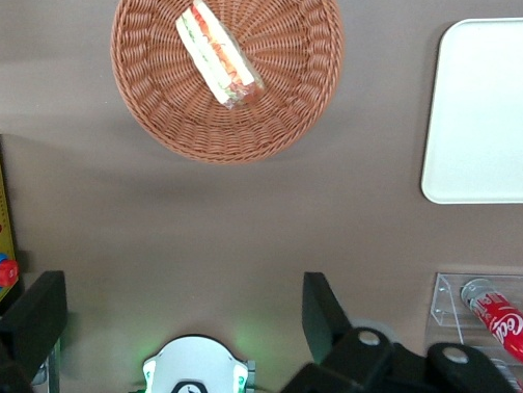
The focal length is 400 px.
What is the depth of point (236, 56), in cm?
45.8
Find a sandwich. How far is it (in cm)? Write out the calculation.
Location: (217, 54)
Edges: (196, 66), (234, 41)
Span in the image = √((234 − 196)² + (66 − 41)²) = 45 px
Physical span ≈ 5.7 cm
Distance = focal length × physical span / span in the image = 400 × 5.7 / 45 = 50.7 cm
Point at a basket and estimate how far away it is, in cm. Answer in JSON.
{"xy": [153, 103], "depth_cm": 56.0}
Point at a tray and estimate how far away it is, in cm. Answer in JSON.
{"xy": [490, 113], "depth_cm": 56.7}
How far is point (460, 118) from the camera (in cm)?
57.1
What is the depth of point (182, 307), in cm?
69.3
